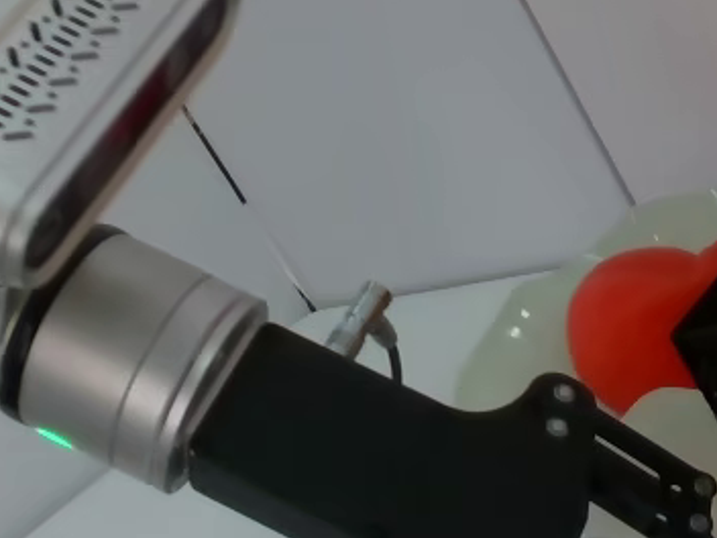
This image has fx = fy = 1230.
measured depth of the surface at (x=383, y=253) ... 912 mm
farther from camera (the surface at (x=658, y=341) vs the surface at (x=298, y=35)) ... The surface at (x=298, y=35)
how much farther the surface at (x=526, y=188) is than the surface at (x=565, y=302) ... 195 mm
greater camera distance (the surface at (x=671, y=82), the surface at (x=426, y=62)) ... The surface at (x=426, y=62)
straight-line distance the surface at (x=383, y=253) to the surface at (x=565, y=302) ... 360 mm
